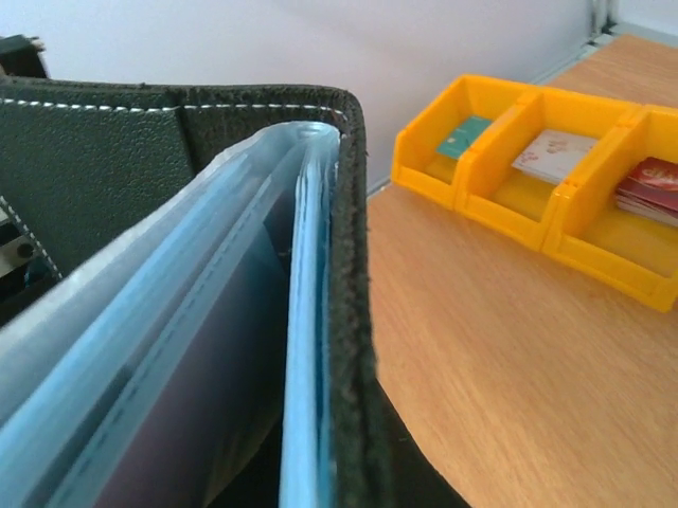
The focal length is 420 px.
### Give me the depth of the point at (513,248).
~48.2 centimeters.

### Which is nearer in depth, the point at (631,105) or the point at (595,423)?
The point at (595,423).

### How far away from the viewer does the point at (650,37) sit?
~58.7 centimeters.

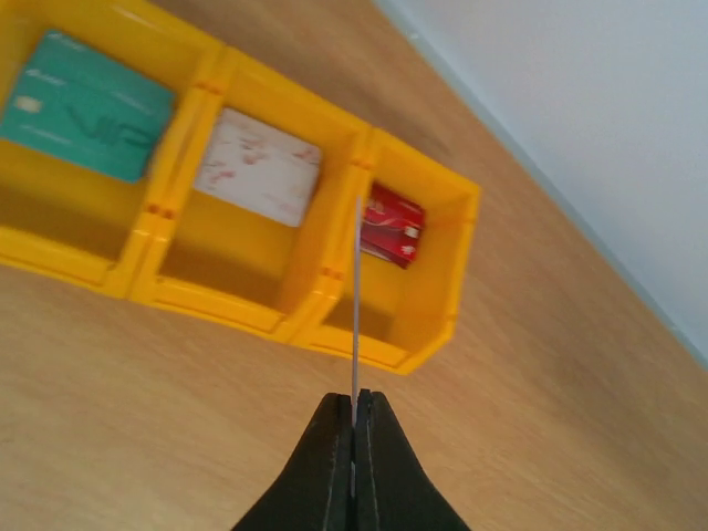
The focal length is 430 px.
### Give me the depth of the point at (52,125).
~28.6 centimeters.

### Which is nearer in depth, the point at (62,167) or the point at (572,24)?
The point at (62,167).

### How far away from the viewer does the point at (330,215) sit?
~32.5 centimeters.

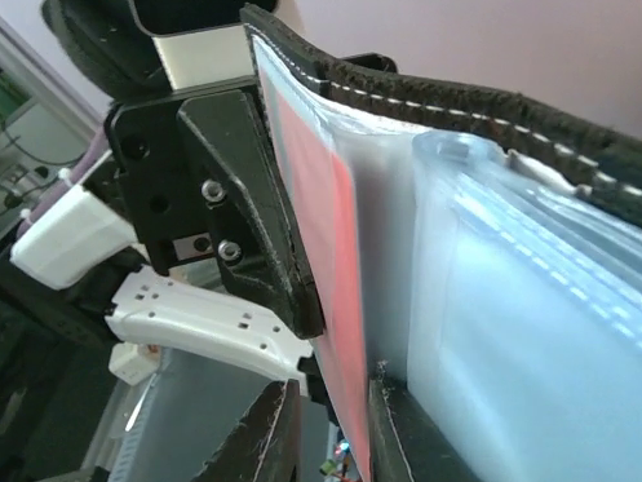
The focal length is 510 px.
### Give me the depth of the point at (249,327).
~44.2 centimeters.

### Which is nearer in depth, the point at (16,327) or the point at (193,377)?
The point at (193,377).

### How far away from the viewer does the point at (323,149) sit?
~8.2 centimeters.

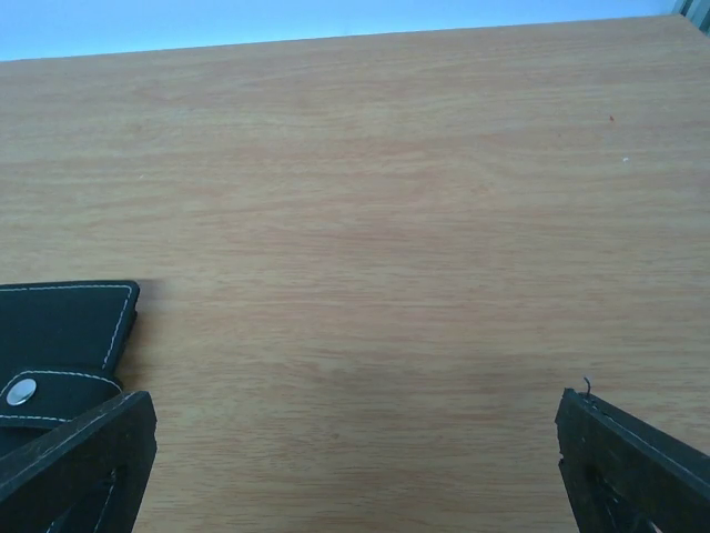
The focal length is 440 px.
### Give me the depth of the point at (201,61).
~35.1 centimeters.

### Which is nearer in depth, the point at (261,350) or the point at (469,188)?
The point at (261,350).

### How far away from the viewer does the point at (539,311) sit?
~17.9 centimeters.

